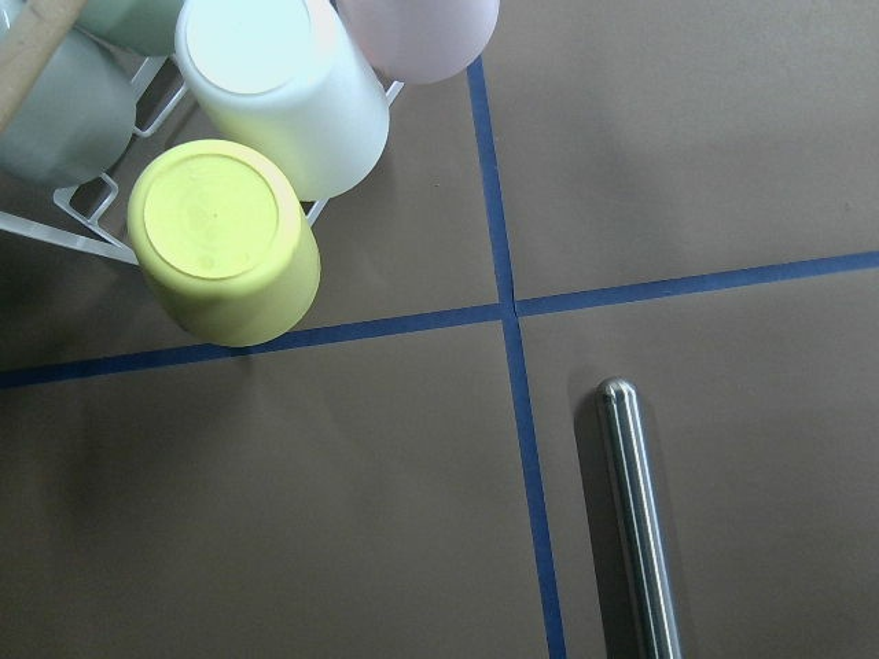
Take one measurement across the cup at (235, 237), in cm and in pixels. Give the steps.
Physical span ~ 5.7 cm
Endpoints: (144, 277), (301, 209)
Span in the image = sqrt((301 - 144)**2 + (277 - 209)**2) = 171 px
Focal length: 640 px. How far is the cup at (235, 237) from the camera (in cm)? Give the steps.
Distance = focal length * physical span / span in the image = 640 * 5.7 / 171 = 21.3 cm
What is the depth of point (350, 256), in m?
0.37
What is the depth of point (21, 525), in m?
0.37
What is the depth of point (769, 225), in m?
0.37
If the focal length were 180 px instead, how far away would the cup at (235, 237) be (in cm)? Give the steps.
Distance = focal length * physical span / span in the image = 180 * 5.7 / 171 = 6.0 cm
